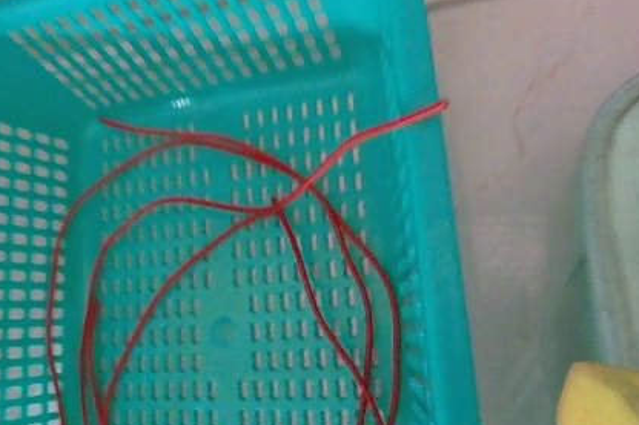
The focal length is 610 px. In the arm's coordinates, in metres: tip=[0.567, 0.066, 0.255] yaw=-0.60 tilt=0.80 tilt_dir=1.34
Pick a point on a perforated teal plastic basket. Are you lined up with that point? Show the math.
Perforated teal plastic basket: at (277, 34)
Going straight down, the gripper lands at: (409, 357)
Error right in the picture ≈ -0.055 m
Error up in the picture ≈ 0.161 m
Picture right, in the arm's axes = (cos(yaw), sin(yaw)) = (cos(-0.60), sin(-0.60)) = (0.825, -0.565)
Picture up, in the arm's axes = (-sin(yaw), cos(yaw)) = (0.565, 0.825)
Move = error right × picture right + error up × picture up = -0.055 × (0.825, -0.565) + 0.161 × (0.565, 0.825) = (0.046, 0.164) m
Goal = tip + move = (0.567, 0.066) + (0.046, 0.164) = (0.613, 0.230) m
Distance to move = √(0.046² + 0.164²) = 0.170 m
Lined up (within 0.02 m)? 0.170 ≥ 0.02, so no
